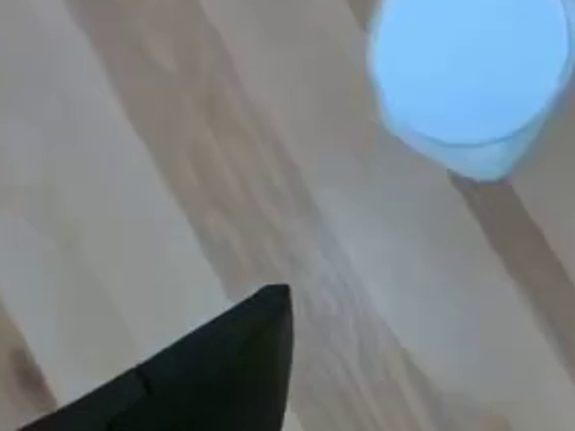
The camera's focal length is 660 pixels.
measured depth of pixel x=155, y=293 (cm)	25.5
pixel x=224, y=238 depth (from camera) (cm)	24.2
pixel x=224, y=377 camera depth (cm)	7.8
real distance pixel x=403, y=427 to pixel x=224, y=238 (cm)	9.1
Euclidean pixel x=224, y=377–pixel x=155, y=293 (cm)	18.2
distant one of pixel x=403, y=427, pixel x=159, y=425	pixel x=403, y=427
camera-to-pixel x=214, y=151 distance (cm)	24.1
point-to-point distance pixel x=214, y=151–pixel x=482, y=133 (cm)	13.2
